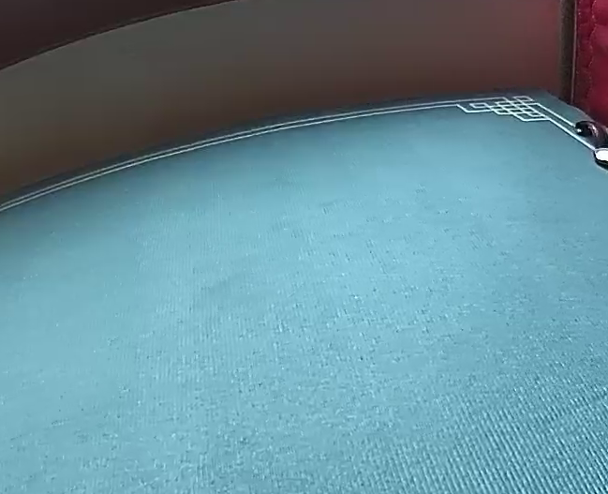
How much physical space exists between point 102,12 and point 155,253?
315 mm

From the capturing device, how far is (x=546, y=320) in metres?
0.262

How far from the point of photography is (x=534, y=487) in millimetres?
183

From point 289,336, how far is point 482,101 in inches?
15.09

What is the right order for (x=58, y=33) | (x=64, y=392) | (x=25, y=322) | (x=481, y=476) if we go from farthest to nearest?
(x=58, y=33), (x=25, y=322), (x=64, y=392), (x=481, y=476)

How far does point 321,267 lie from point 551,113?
0.332 metres

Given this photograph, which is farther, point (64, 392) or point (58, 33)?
point (58, 33)

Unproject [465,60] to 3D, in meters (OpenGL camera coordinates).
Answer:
(0.163, 0.214, -0.603)

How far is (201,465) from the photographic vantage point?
21.7 centimetres

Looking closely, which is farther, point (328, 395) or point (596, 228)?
point (596, 228)

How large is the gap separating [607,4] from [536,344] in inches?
15.24

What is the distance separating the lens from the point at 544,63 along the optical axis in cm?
61.3

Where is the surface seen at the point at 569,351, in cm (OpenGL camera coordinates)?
(12.1, -4.5, -24.1)

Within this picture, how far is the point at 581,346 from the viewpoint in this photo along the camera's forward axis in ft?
0.799

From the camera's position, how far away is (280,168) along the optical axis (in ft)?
1.482

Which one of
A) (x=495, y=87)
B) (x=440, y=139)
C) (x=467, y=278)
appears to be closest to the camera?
(x=467, y=278)

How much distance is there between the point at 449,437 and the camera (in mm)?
210

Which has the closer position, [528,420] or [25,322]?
[528,420]

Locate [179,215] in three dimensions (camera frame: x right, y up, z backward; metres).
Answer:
(-0.089, 0.026, -0.407)

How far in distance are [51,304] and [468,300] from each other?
0.251 meters

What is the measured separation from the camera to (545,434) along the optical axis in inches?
7.99

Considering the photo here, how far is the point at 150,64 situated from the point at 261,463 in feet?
1.515

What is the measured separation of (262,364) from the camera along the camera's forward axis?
26.3cm
